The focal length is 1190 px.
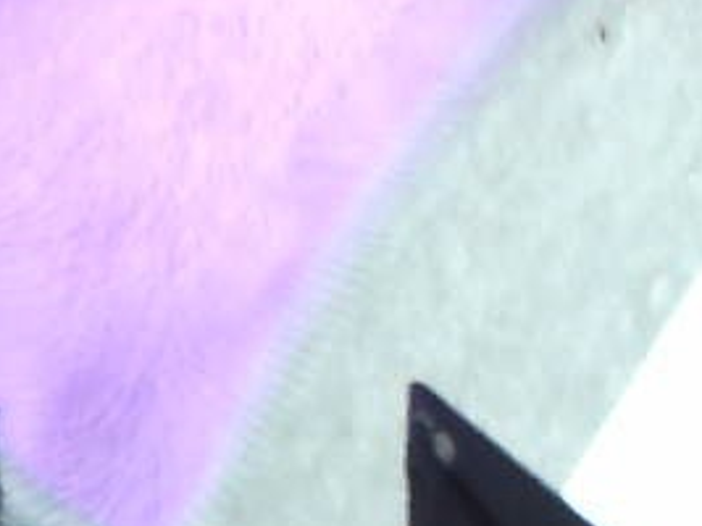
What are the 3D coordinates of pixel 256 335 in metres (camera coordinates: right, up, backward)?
(-0.018, -0.014, -0.229)

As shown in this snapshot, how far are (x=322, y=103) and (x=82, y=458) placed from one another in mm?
81

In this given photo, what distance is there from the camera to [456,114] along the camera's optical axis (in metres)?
0.28

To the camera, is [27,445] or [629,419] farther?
[629,419]

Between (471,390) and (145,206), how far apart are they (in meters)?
0.15

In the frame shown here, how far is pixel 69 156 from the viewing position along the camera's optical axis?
176 mm

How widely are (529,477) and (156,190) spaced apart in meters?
0.10

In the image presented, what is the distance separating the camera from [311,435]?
0.28 m

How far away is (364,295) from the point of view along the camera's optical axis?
0.906 ft

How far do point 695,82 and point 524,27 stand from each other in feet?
0.33

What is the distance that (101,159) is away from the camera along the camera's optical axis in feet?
0.60

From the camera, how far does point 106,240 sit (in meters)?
0.19

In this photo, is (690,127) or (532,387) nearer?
(532,387)

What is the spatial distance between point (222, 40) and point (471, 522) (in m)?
0.12

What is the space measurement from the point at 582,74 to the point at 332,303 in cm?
10.3

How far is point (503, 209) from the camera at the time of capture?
31.2cm

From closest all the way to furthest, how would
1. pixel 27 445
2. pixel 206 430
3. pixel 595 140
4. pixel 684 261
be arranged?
pixel 27 445 → pixel 206 430 → pixel 595 140 → pixel 684 261

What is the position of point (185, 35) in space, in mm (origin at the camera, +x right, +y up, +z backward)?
(-27, 37, -192)

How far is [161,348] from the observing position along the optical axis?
0.673ft

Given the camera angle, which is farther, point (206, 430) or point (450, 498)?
point (206, 430)

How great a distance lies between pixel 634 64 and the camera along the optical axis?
13.44 inches

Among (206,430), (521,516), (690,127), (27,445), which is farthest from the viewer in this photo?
(690,127)

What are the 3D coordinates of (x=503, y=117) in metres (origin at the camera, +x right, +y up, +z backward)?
(0.037, 0.036, -0.299)
